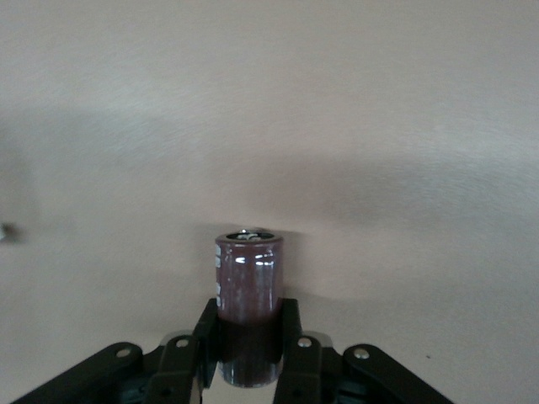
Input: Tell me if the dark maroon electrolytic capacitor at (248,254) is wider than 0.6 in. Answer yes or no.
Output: Yes
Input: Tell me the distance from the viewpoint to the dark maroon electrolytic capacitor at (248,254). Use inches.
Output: It's 5.0 in away.
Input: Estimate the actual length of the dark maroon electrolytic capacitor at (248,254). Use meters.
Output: Approximately 0.066 m.
